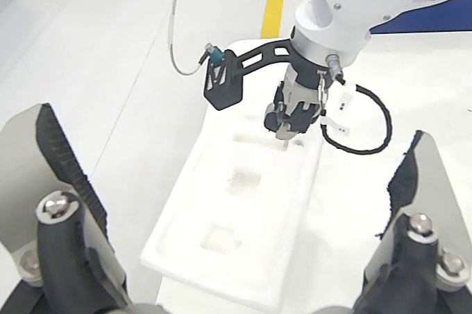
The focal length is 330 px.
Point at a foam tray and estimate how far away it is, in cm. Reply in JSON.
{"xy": [234, 215], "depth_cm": 48.6}
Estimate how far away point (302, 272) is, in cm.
45.1
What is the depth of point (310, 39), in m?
0.32
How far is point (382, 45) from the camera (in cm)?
71.2
